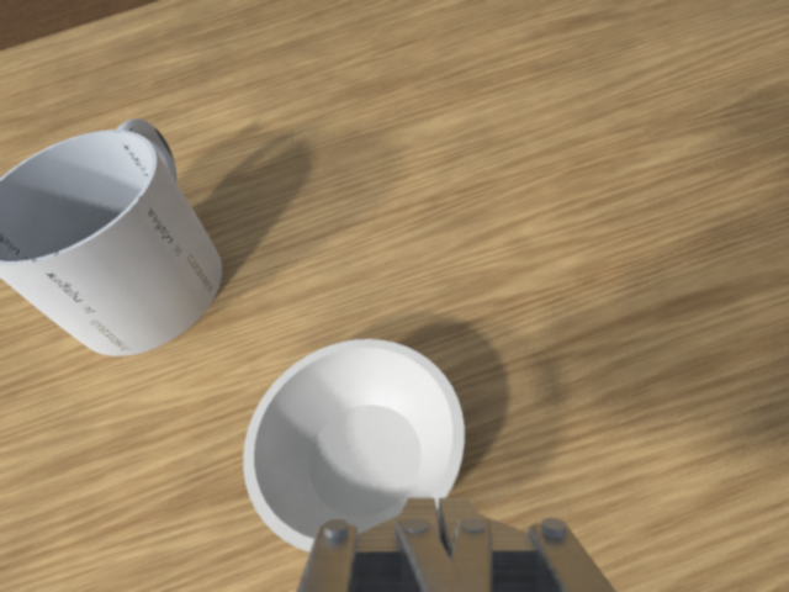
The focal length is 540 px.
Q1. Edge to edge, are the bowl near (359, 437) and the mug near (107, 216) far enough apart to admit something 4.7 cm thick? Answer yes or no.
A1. yes

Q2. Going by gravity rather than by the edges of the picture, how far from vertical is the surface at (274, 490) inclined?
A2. approximately 27 degrees

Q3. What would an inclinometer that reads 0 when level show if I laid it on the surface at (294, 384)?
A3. approximately 76 degrees

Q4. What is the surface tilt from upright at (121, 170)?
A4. approximately 0 degrees

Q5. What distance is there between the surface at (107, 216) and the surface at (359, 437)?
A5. approximately 20.1 cm

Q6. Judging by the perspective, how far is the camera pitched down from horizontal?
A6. approximately 51 degrees

